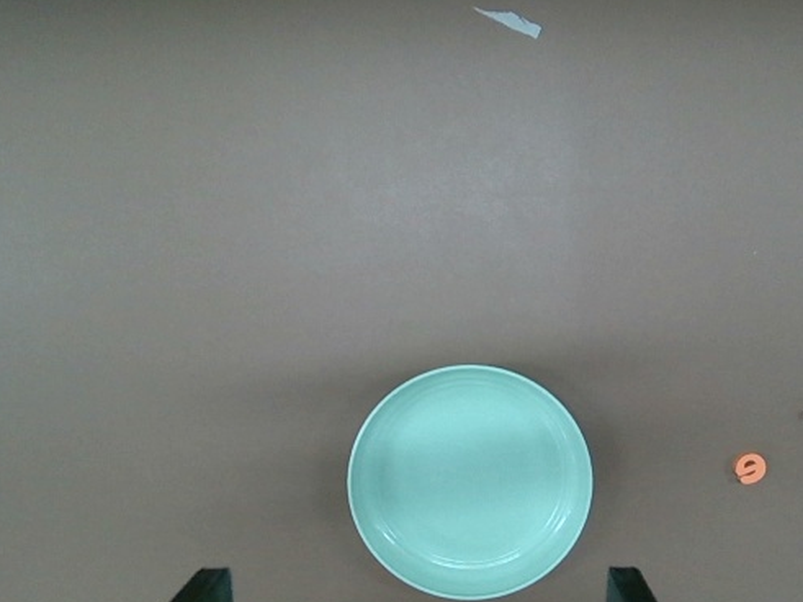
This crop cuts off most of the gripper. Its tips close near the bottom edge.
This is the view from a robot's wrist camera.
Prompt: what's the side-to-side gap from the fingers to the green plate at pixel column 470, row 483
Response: Right: 17 millimetres.

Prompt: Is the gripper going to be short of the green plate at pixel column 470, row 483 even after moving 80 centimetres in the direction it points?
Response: No.

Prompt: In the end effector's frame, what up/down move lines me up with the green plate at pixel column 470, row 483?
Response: Down: 88 millimetres.

